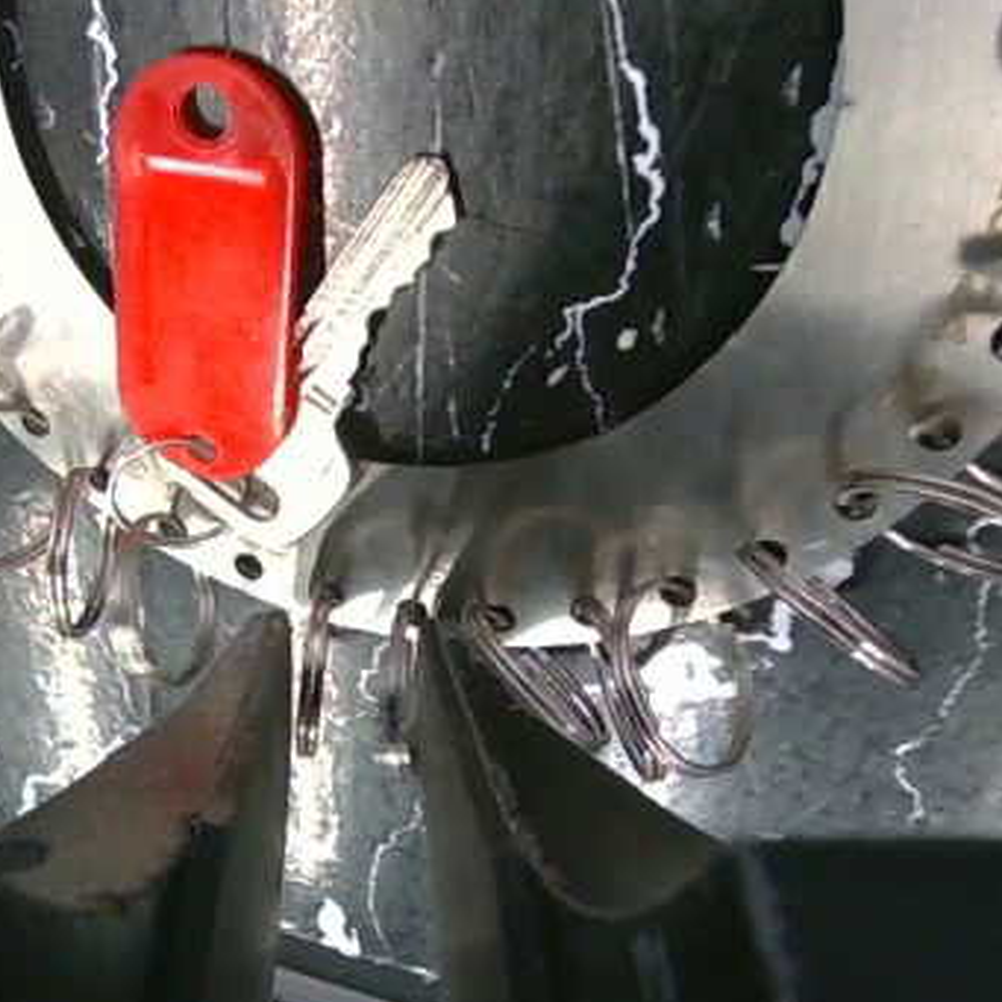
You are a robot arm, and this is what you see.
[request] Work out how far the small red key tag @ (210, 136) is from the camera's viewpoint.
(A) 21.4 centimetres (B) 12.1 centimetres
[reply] B
